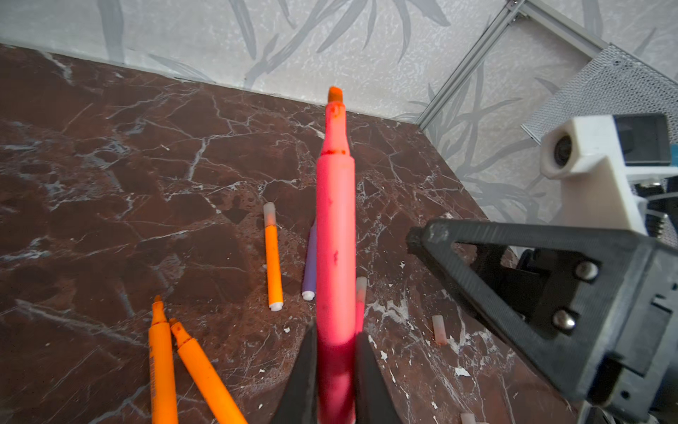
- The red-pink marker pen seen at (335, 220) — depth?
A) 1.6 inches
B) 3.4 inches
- B) 3.4 inches
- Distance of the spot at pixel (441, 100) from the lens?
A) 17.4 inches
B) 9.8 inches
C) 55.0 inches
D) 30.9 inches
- D) 30.9 inches
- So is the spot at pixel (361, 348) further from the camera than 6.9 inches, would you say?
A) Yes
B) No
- B) No
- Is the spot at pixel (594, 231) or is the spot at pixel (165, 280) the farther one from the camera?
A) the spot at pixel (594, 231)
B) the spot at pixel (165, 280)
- B) the spot at pixel (165, 280)
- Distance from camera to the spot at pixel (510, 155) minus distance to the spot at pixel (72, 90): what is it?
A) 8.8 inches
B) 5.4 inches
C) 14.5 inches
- C) 14.5 inches
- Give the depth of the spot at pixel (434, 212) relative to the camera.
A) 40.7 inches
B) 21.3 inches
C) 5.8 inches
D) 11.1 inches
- B) 21.3 inches
